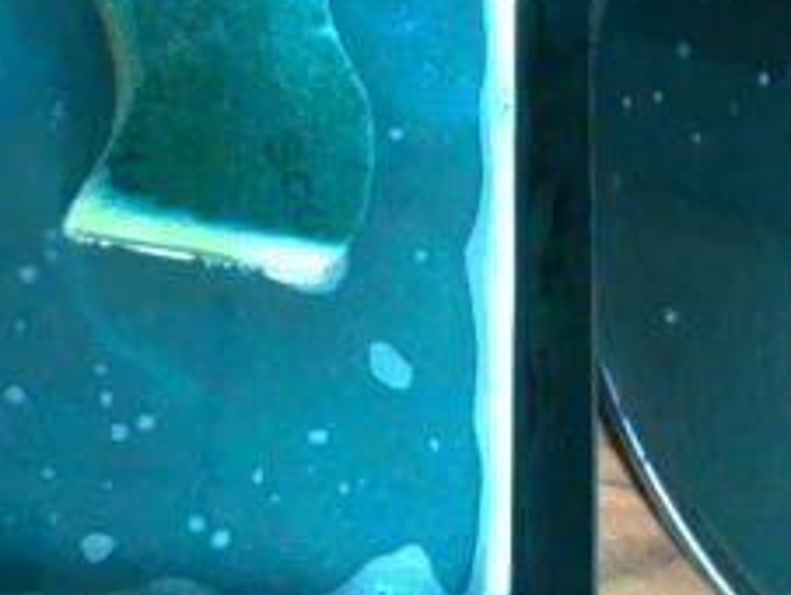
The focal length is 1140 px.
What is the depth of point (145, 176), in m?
0.27
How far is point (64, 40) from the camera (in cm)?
29.4
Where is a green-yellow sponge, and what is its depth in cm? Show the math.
Pixel: (218, 29)
Opposite edges: (105, 31), (346, 47)
Size in pixels = √((346 - 105)² + (47 - 31)²) = 242 px
True size ≈ 6.1 cm
Distance = focal length · true size / size in pixels = 1140 · 6.1 / 242 = 28.7 cm
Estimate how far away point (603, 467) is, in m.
0.31
